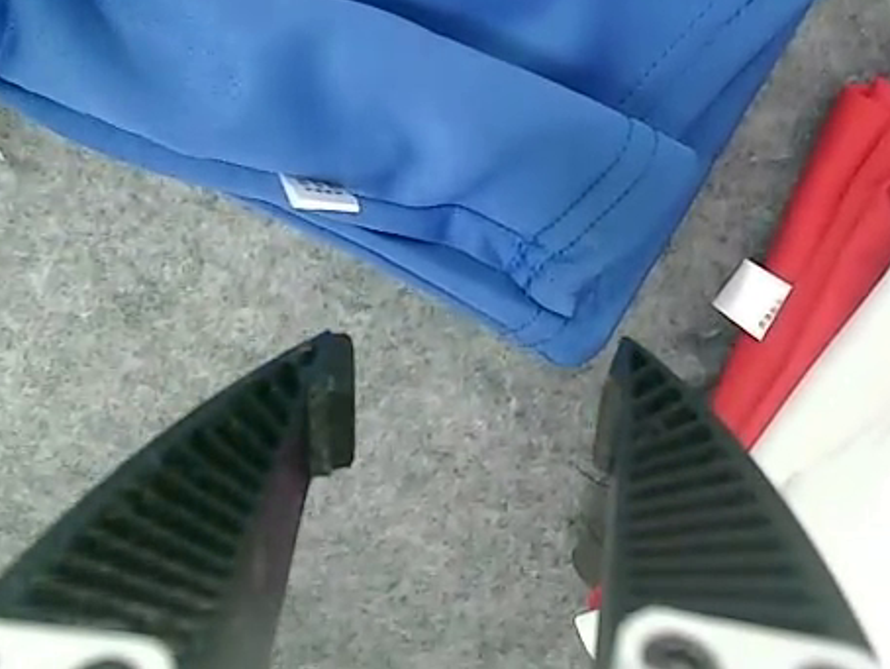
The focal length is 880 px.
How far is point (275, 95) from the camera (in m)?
0.177
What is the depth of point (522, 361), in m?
0.229
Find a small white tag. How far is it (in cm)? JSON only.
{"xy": [747, 301], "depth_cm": 21.2}
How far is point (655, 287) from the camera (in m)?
0.226
